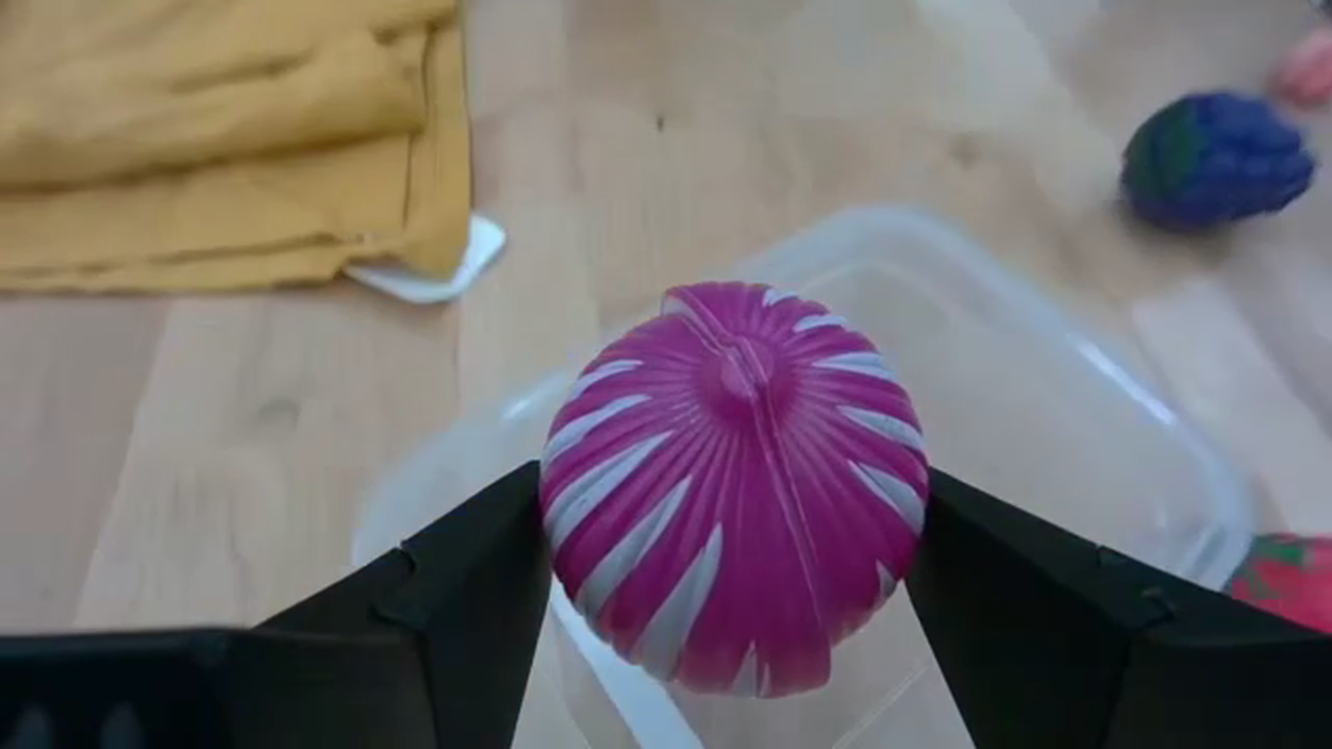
After turning the printed photo 360 degrees, which side of the large red strawberry at x=1283, y=579 is the striped magenta fruit at x=737, y=477 on, left or right?
left

A helper must lay a rope straight from the camera to one object. Which requires the shortest rope, the striped magenta fruit at x=737, y=477 or the large red strawberry at x=1283, y=579?
the striped magenta fruit

If a line-scan sensor read this frame column by column starting from the left edge, which would it capture first, the large red strawberry at x=1283, y=579 or the striped magenta fruit at x=737, y=477?
the striped magenta fruit

Suppose the large red strawberry at x=1283, y=579 and the striped magenta fruit at x=737, y=477 were shifted, keeping their distances from the camera, so it looked straight through both. Which would be at the back, the striped magenta fruit at x=737, y=477 or the large red strawberry at x=1283, y=579?
the large red strawberry

